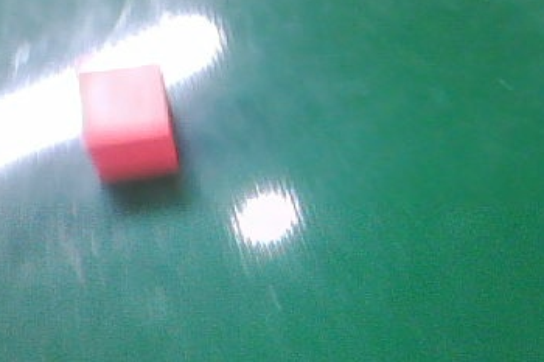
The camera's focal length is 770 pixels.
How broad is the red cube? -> 0.037 m
